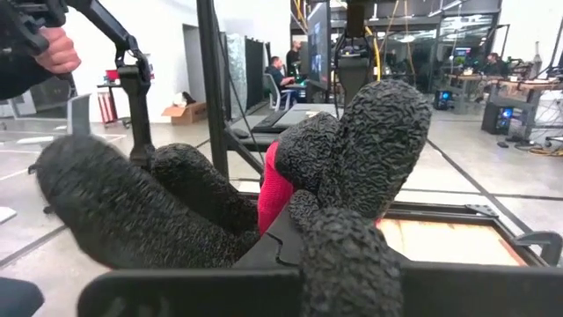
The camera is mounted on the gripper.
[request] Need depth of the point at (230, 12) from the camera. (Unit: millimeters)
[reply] 5501 mm
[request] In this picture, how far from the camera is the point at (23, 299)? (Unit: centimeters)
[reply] 89.9 cm
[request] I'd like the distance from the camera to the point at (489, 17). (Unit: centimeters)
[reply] 496.0 cm
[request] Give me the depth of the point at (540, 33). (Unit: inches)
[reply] 174.0 in
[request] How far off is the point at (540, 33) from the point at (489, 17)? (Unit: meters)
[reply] 0.849 m
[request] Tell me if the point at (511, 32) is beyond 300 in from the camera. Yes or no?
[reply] no
